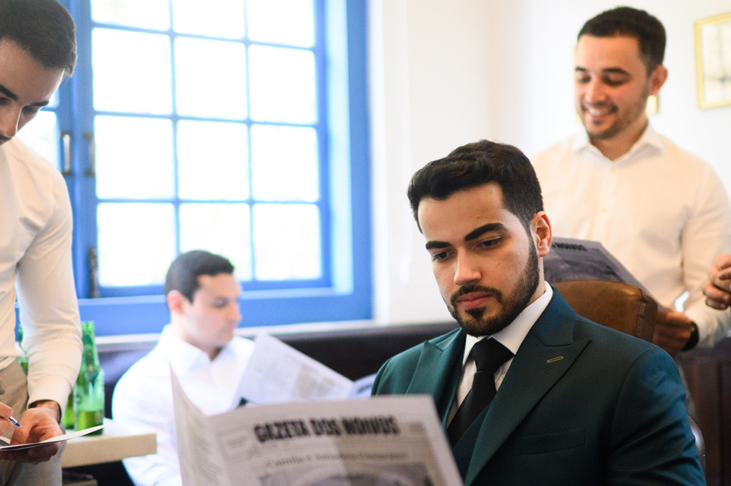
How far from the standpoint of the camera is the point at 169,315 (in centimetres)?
324

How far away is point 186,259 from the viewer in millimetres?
2859

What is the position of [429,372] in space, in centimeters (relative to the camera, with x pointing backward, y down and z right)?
(-141, 22, 11)

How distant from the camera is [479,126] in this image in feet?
13.1

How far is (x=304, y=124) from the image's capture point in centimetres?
376

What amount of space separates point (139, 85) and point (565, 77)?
1797 mm

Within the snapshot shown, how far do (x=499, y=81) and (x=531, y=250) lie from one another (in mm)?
2770

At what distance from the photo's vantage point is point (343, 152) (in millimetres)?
3767

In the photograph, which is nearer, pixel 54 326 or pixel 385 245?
pixel 54 326

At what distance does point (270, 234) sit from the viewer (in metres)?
3.66

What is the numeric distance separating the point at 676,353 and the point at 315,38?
2.39 meters

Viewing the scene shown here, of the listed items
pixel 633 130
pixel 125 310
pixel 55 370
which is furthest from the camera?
pixel 125 310

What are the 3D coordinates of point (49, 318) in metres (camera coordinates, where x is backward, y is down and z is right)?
(-1.77, 0.16, -0.67)

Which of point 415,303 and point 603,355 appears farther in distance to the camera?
point 415,303

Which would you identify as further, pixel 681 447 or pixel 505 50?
pixel 505 50

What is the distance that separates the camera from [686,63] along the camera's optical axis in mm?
3276

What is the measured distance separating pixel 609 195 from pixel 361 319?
1.71 m

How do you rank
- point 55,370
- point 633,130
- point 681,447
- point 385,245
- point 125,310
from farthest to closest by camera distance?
1. point 385,245
2. point 125,310
3. point 633,130
4. point 55,370
5. point 681,447

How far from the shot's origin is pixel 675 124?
331 cm

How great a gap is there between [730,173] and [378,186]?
143cm

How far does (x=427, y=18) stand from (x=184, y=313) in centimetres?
183

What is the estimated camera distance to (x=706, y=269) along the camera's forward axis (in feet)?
7.06

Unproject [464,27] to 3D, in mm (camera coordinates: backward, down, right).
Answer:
(-3932, -996, 458)
